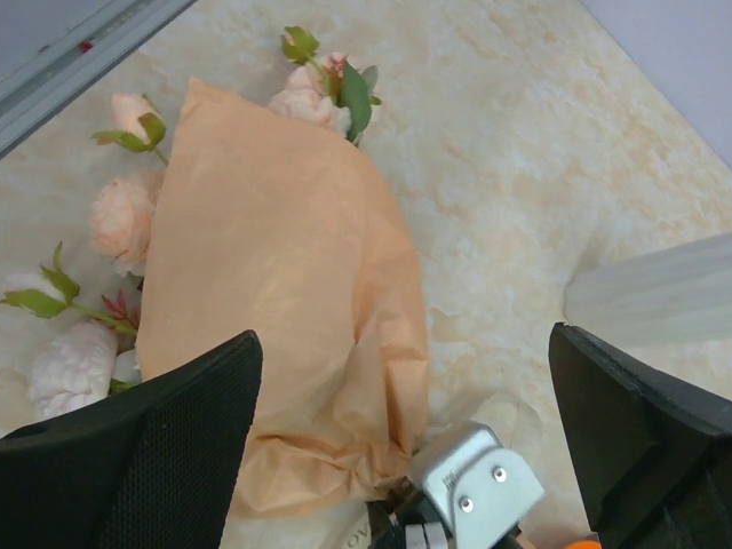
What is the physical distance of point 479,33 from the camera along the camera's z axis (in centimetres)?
51.5

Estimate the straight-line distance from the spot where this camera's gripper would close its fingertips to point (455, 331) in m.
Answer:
0.29

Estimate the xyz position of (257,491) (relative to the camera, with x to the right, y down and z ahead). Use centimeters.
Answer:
(-6.3, 12.7, 29.6)

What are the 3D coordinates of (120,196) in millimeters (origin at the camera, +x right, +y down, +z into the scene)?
(-145, -47, 307)

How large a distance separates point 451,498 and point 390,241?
0.18 m

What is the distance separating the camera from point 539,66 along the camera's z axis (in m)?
0.54

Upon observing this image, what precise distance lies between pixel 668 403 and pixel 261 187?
25.6 centimetres

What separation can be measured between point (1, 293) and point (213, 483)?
285mm

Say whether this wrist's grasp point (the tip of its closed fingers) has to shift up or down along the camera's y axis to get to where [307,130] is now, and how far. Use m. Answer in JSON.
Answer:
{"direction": "up", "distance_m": 0.112}

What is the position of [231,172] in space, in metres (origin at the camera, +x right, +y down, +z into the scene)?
(-0.078, -0.060, 0.297)

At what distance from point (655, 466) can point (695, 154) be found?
0.69m

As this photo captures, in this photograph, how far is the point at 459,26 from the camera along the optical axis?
506mm

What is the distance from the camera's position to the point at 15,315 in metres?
0.32

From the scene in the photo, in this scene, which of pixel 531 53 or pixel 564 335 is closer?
pixel 564 335

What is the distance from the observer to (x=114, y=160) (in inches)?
14.23

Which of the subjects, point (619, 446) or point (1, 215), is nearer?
point (619, 446)

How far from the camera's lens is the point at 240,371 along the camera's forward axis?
131 mm

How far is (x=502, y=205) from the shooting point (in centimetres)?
47.9

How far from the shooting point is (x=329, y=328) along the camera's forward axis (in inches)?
11.41

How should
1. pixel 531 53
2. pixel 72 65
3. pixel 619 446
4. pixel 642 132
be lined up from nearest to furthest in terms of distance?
1. pixel 619 446
2. pixel 72 65
3. pixel 531 53
4. pixel 642 132

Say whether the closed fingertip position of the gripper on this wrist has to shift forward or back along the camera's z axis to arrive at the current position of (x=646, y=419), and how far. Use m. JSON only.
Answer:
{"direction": "back", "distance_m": 0.063}

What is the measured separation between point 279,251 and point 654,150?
1.730 feet

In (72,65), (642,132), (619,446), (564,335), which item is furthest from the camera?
(642,132)

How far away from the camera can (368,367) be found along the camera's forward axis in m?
0.30

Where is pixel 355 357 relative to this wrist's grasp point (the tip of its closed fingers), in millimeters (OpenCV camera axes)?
(-20, 30, 149)

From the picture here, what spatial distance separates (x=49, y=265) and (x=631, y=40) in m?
0.67

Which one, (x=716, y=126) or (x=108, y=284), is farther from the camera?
(x=716, y=126)
